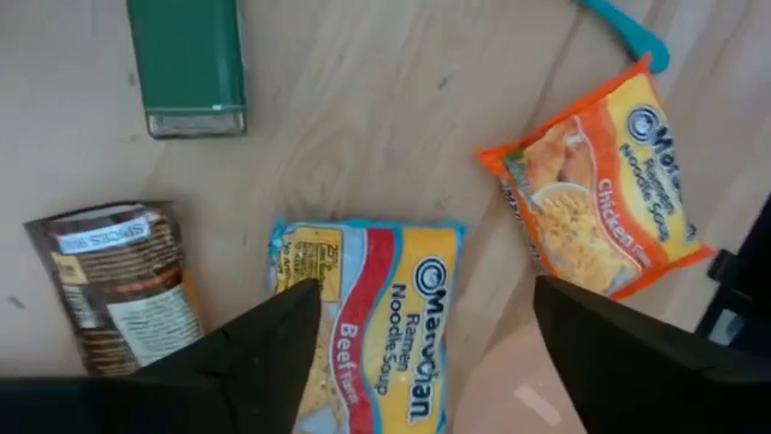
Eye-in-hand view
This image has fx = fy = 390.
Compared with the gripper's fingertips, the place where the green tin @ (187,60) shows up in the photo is higher.
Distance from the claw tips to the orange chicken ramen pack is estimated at 7.0 inches.
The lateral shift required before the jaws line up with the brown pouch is 5.7 inches left.
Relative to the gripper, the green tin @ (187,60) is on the left.
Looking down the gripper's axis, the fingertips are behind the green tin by 3.0 inches.
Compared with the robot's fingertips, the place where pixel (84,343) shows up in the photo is lower.
